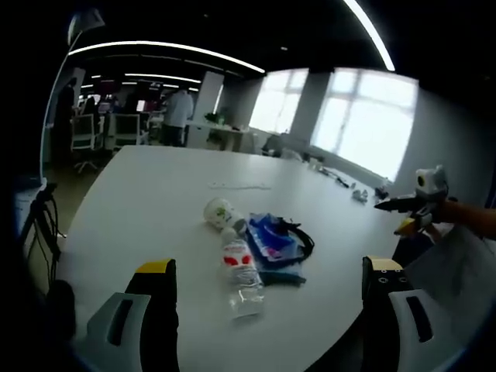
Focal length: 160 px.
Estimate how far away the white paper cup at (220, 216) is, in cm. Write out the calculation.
Real size ≈ 6.1 cm
Endpoints: (213, 224), (231, 205)
Apparent size = √((231 − 213)² + (224 − 205)²) = 26 px
Distance from the camera = focal length × real size ÷ apparent size = 160 × 6.1 ÷ 26 = 37.5 cm
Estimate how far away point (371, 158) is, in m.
2.10
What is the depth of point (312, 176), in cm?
124.9
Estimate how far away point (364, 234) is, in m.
0.55
